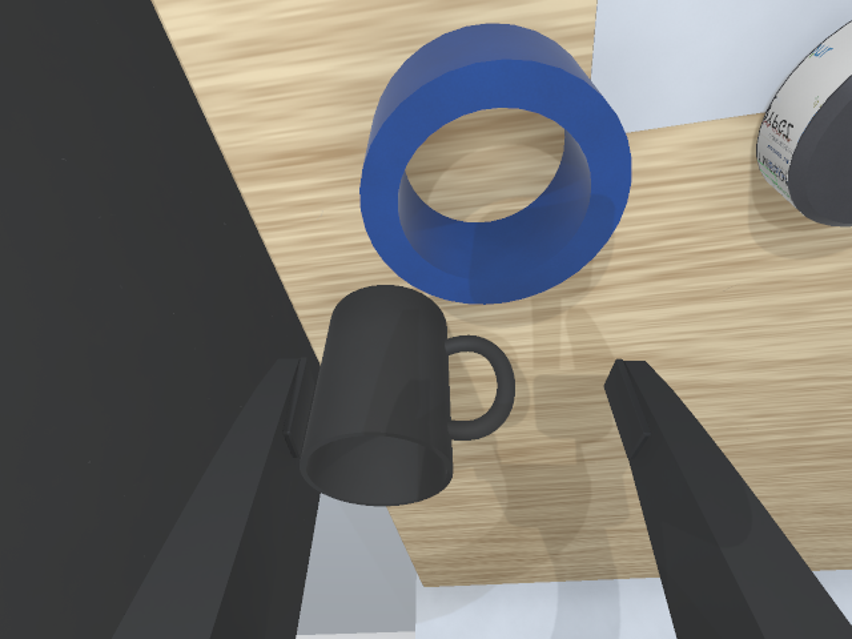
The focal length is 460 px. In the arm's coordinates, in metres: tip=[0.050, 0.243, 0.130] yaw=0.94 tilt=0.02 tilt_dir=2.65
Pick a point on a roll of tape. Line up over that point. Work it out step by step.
Roll of tape: at (526, 234)
Going straight down, the gripper lands at: (445, 152)
Error right in the image ≈ 0.040 m
Error up in the image ≈ -0.031 m
Image right, in the arm's axes = (cos(yaw), sin(yaw)) = (cos(0.94), sin(0.94)) = (0.590, 0.808)
Image up, in the arm's axes = (-sin(yaw), cos(yaw)) = (-0.808, 0.590)
Move = error right × image right + error up × image up = 0.040 × (0.590, 0.808) + (-0.031) × (-0.808, 0.590) = (0.049, 0.014) m
Goal = tip + move = (0.050, 0.243) + (0.049, 0.014) = (0.099, 0.257) m
Length of the move = √(0.049² + 0.014²) = 0.051 m
Lined up before the move (within 0.02 m)? 0.051 ≥ 0.02, so no
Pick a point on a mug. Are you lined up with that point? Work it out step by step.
Mug: at (392, 397)
Going straight down, the gripper lands at: (445, 152)
Error right in the image ≈ -0.025 m
Error up in the image ≈ -0.083 m
Image right, in the arm's axes = (cos(yaw), sin(yaw)) = (cos(0.94), sin(0.94)) = (0.590, 0.808)
Image up, in the arm's axes = (-sin(yaw), cos(yaw)) = (-0.808, 0.590)
Move = error right × image right + error up × image up = -0.025 × (0.590, 0.808) + (-0.083) × (-0.808, 0.590) = (0.052, -0.069) m
Goal = tip + move = (0.050, 0.243) + (0.052, -0.069) = (0.102, 0.174) m
Length of the move = √(0.052² + (-0.069)²) = 0.086 m
Lined up (within 0.02 m)? 0.086 ≥ 0.02, so no
